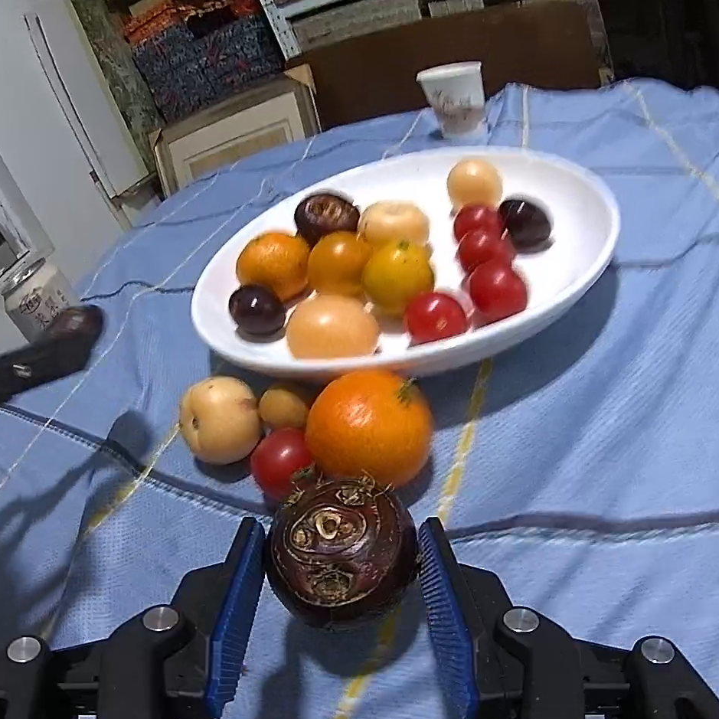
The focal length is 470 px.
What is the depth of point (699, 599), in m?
0.104
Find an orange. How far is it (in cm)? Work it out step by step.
Pixel: (371, 423)
Edge pixels: (307, 416), (431, 435)
Size in pixels = √((431 − 307)² + (435 − 416)²) = 125 px
Real size ≈ 4.4 cm
Depth = focal length × real size / size in pixels = 470 × 4.4 / 125 = 16.5 cm
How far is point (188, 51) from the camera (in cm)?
122.4
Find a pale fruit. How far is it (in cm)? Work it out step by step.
Pixel: (218, 410)
Edge pixels: (212, 376), (226, 463)
Size in pixels = √((226 − 212)² + (463 − 376)²) = 88 px
Real size ≈ 3.9 cm
Depth = focal length × real size / size in pixels = 470 × 3.9 / 88 = 20.8 cm
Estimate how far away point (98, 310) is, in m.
0.202
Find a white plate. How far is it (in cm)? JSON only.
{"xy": [580, 202], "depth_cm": 23.3}
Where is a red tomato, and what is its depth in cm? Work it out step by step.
Pixel: (436, 316)
Edge pixels: (404, 322), (463, 309)
Size in pixels = √((463 − 404)² + (322 − 309)²) = 60 px
Real size ≈ 2.6 cm
Depth = focal length × real size / size in pixels = 470 × 2.6 / 60 = 20.4 cm
